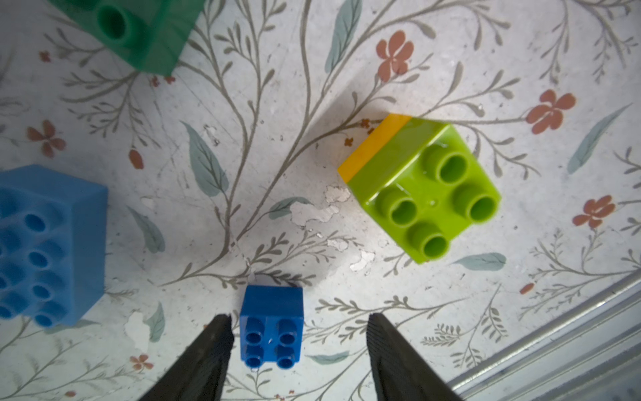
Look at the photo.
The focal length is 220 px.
the metal rail camera depth: 13.9 cm
the dark-blue square brick width estimate: 3.0 cm
